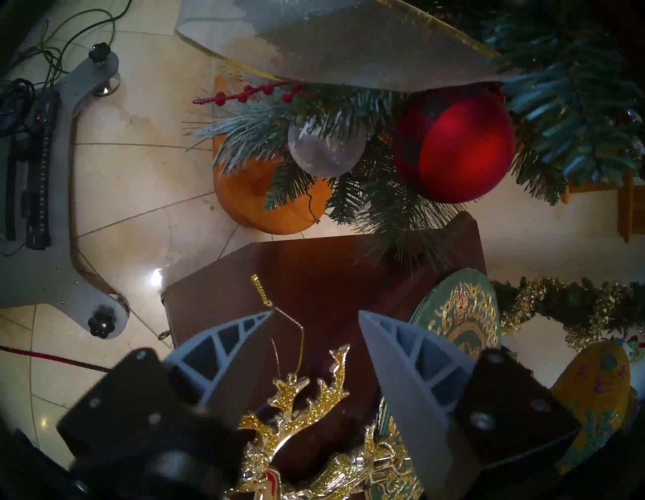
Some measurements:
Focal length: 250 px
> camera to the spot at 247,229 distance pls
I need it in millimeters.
807 mm
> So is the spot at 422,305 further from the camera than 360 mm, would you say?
No
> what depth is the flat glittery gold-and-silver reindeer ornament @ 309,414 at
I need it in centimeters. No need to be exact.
11 cm
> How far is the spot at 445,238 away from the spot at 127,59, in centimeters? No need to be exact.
97 cm
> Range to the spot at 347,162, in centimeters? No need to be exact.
24 cm
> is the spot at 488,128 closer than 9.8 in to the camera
Yes
